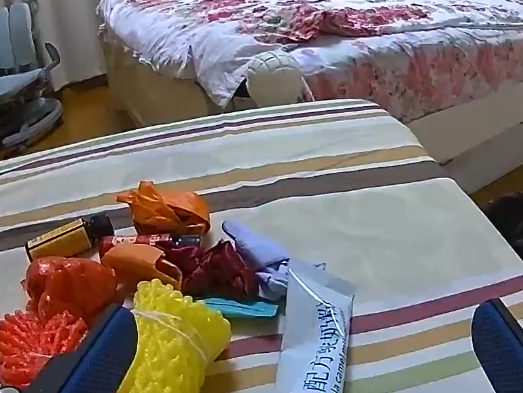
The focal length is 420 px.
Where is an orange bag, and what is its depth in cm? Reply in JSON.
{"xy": [155, 210], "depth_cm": 26.7}
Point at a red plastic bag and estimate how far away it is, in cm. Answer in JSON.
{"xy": [80, 287], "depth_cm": 20.6}
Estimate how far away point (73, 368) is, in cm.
7.5
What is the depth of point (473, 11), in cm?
105.3
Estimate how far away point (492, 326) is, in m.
0.09
